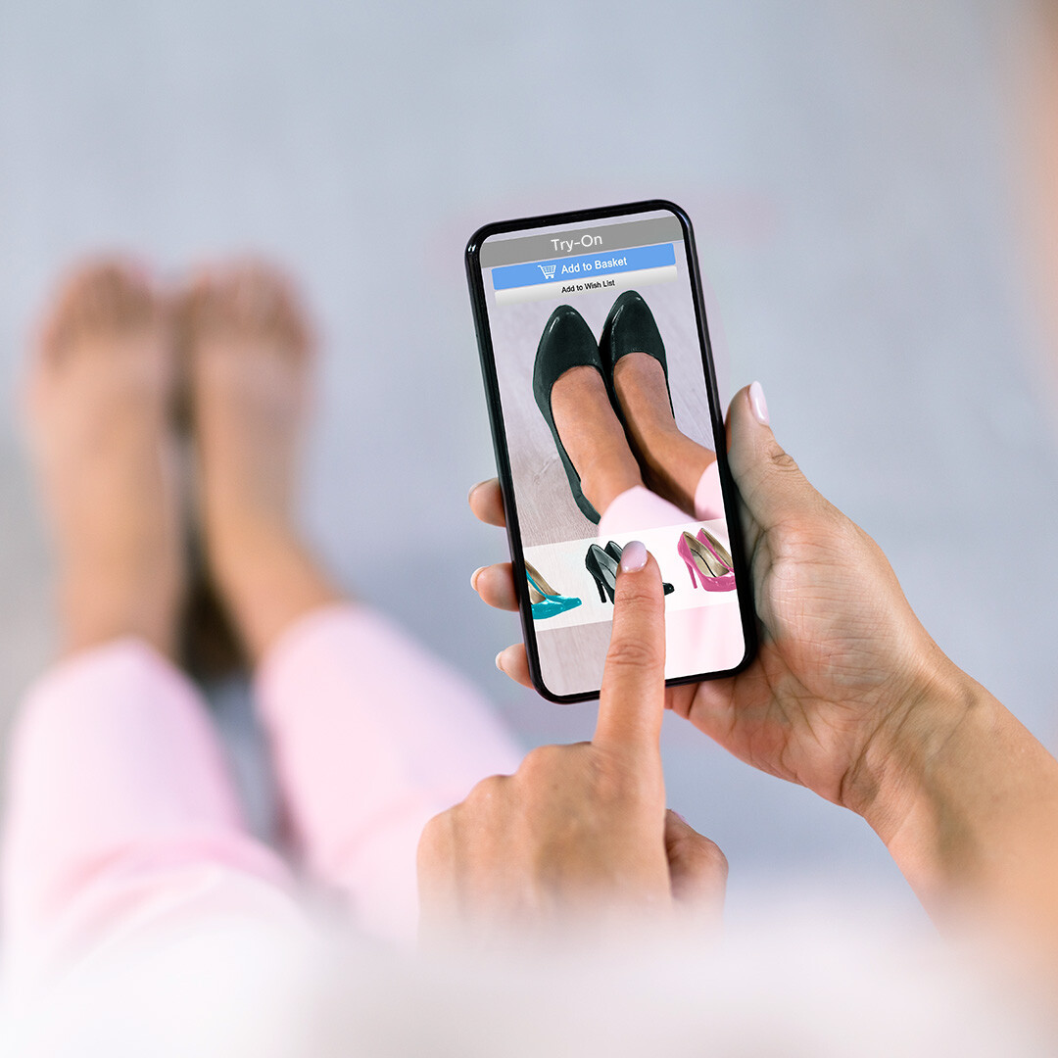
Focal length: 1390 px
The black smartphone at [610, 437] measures 6.8 cm across.
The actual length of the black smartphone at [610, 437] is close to 14.2 cm.
